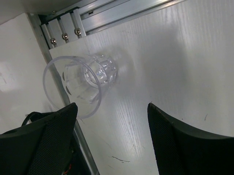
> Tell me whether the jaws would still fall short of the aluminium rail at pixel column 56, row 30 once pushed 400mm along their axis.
No
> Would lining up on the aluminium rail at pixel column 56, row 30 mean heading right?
No
